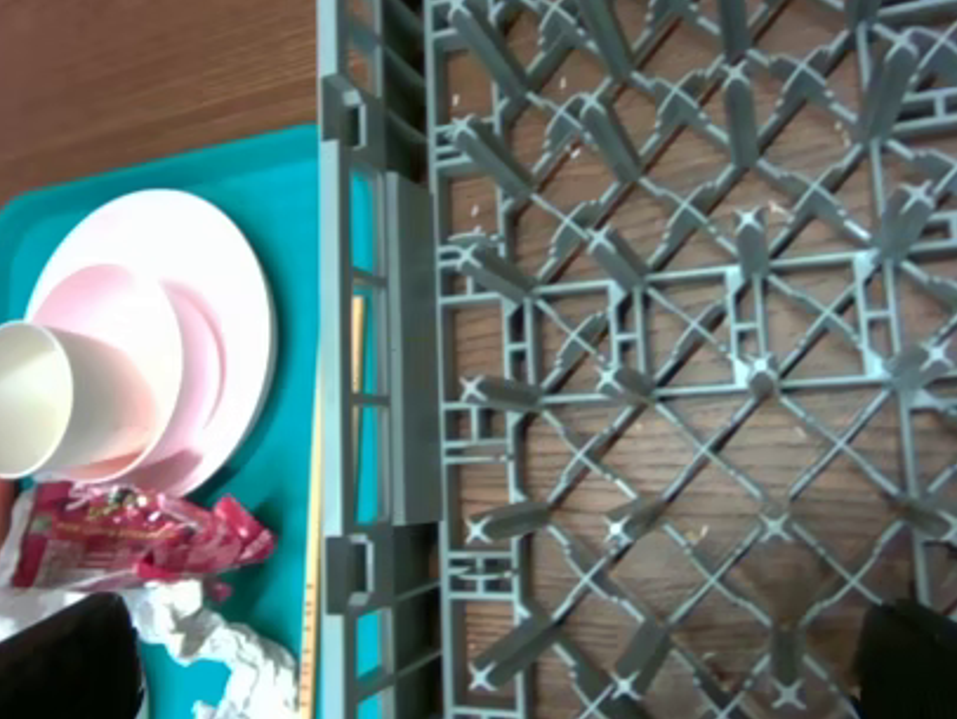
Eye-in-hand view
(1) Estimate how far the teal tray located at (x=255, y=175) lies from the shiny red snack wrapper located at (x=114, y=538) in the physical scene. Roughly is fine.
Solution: Estimated: 9 inches.
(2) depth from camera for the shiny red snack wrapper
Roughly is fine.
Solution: Close to 16 inches.
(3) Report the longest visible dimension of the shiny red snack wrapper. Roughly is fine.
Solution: I'd guess 5 inches.
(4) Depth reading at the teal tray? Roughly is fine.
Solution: Looks like 18 inches.
